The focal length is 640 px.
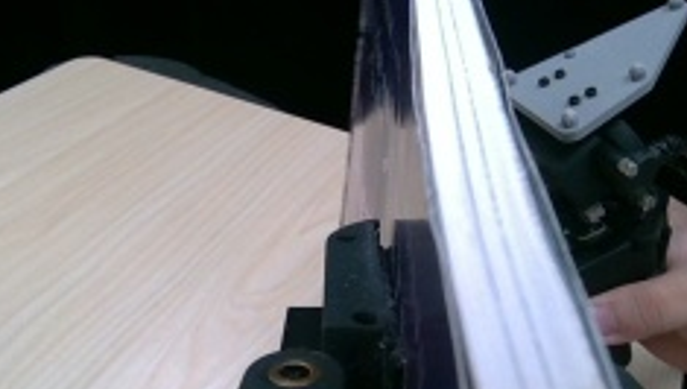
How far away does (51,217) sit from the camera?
0.454 m

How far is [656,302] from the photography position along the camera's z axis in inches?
9.71

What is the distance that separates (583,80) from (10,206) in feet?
1.321

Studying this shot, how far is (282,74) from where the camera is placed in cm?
150.9

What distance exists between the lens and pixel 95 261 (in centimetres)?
41.9

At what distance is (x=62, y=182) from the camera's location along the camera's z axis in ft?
1.604

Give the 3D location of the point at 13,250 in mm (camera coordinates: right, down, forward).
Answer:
(-222, 37, 425)

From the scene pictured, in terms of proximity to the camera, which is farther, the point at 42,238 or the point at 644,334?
the point at 42,238

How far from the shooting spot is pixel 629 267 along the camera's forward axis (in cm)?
24.7

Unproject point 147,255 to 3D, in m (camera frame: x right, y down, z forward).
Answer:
(-0.132, 0.042, 0.426)

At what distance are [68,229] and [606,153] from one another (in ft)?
1.176

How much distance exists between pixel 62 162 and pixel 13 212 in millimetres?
67

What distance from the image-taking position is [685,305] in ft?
0.823

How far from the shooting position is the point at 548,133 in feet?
0.822

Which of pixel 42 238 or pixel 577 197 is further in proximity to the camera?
pixel 42 238

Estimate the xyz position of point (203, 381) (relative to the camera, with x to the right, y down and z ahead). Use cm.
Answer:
(-7.8, 10.4, 34.6)

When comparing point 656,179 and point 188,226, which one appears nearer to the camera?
point 656,179

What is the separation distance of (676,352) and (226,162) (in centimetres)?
35.7

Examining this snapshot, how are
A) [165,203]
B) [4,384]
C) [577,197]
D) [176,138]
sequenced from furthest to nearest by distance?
[176,138] > [165,203] > [4,384] > [577,197]

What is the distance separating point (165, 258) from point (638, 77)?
309mm

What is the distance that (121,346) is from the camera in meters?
0.362

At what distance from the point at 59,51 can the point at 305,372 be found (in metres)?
1.837

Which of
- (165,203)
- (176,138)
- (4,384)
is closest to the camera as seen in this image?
(4,384)
